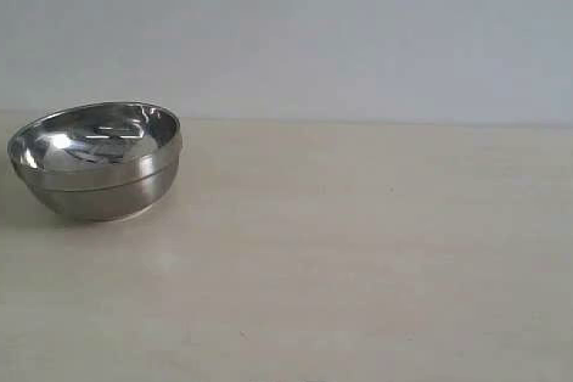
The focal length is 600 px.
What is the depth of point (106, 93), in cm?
69.6
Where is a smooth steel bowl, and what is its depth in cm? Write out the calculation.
Pixel: (91, 175)
Edges: (17, 175), (181, 149)
Size in the image = sqrt((181 - 17)^2 + (175 - 149)^2) = 166 px
Actual size ≈ 12.8 cm
Depth = focal length * actual size / size in the image = 600 * 12.8 / 166 = 46.3 cm
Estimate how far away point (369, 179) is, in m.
0.56
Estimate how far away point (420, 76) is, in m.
0.63
